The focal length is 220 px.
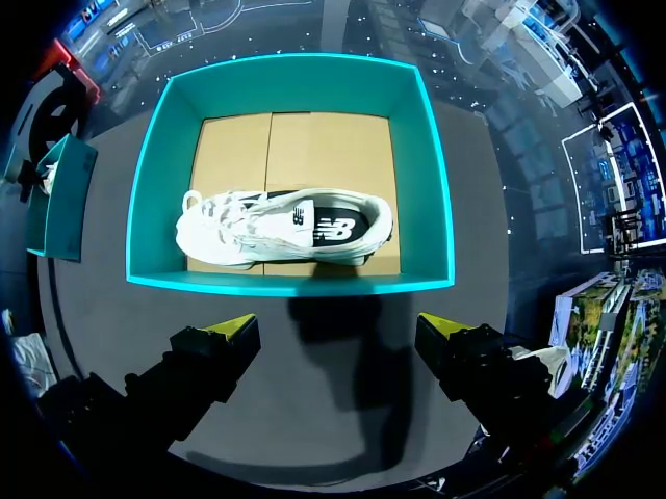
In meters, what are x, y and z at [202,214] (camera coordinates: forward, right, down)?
(0.238, -0.169, -0.032)

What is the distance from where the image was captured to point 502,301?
36.3 cm

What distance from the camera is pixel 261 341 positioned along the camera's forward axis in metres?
0.308

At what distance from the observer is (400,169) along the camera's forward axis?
0.328 meters

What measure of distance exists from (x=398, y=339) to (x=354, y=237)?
7.54 inches

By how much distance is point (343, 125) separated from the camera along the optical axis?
1.144 ft

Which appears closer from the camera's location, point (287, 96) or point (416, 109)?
point (416, 109)

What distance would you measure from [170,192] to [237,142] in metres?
0.143

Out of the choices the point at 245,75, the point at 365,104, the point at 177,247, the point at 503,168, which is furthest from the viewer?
the point at 503,168

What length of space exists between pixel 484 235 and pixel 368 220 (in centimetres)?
27.1

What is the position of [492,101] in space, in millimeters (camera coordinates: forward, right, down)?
(1041, 1100, -986)

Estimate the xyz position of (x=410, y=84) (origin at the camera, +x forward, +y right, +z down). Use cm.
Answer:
(25.1, 10.6, -22.7)

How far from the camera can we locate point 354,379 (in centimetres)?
31.7

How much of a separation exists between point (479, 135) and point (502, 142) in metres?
1.127

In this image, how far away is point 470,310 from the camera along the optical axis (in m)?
0.352

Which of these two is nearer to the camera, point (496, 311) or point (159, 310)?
point (159, 310)

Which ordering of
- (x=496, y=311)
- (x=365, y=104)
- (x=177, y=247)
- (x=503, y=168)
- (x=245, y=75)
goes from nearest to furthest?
(x=245, y=75) → (x=177, y=247) → (x=365, y=104) → (x=496, y=311) → (x=503, y=168)

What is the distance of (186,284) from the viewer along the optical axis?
0.573 ft

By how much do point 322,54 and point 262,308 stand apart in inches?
14.85

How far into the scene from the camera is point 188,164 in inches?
11.93

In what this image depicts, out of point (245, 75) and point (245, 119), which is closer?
point (245, 75)

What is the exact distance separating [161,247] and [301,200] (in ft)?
0.708

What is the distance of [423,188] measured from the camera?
259 mm
